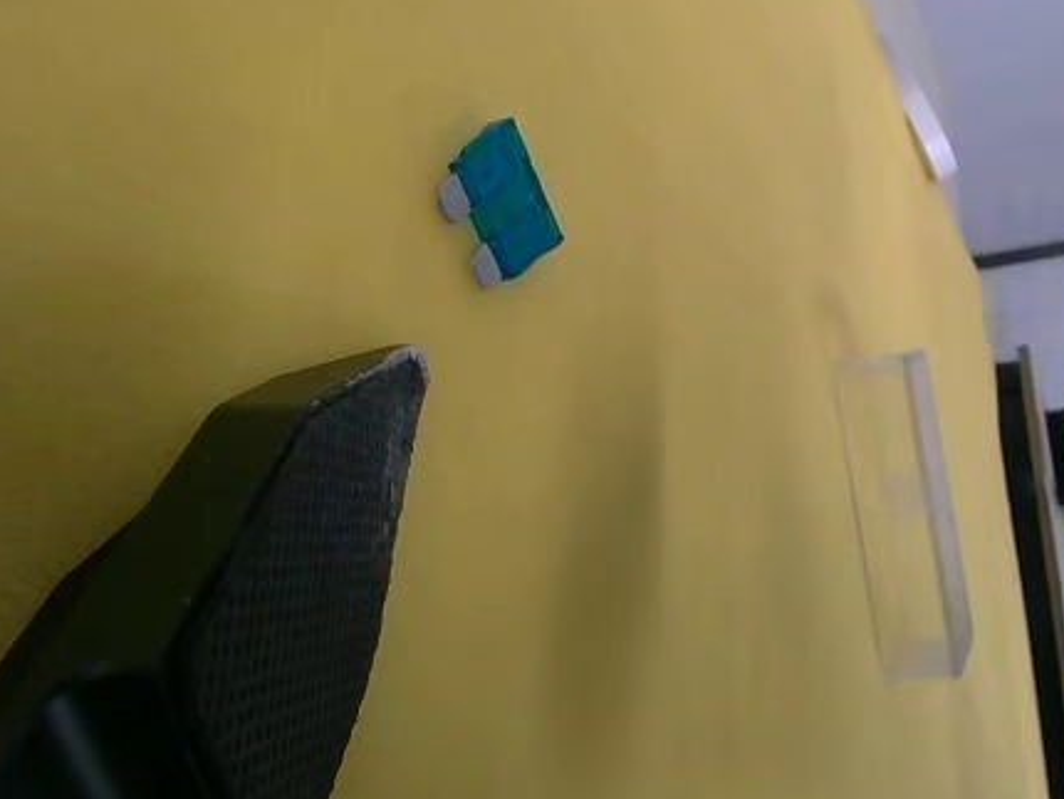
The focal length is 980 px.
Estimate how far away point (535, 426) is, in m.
0.13
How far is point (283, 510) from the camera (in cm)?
6.9
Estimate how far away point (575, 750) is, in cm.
12.0
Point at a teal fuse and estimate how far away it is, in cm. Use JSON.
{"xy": [503, 201], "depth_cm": 12.3}
